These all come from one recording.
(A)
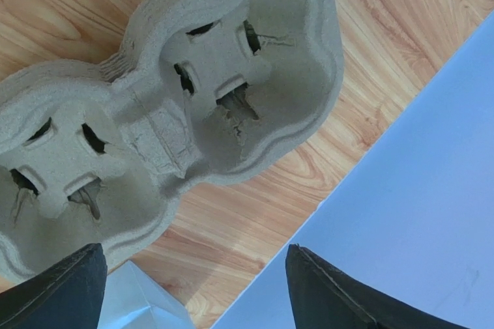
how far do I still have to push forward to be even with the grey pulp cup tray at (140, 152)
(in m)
0.067 meters.
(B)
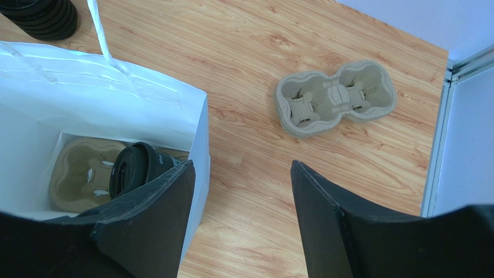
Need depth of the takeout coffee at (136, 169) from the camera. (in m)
0.286 meters.
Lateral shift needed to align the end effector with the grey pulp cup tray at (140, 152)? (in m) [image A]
0.028 meters to the left.
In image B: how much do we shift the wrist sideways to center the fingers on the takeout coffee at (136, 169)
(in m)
0.123 meters to the left.
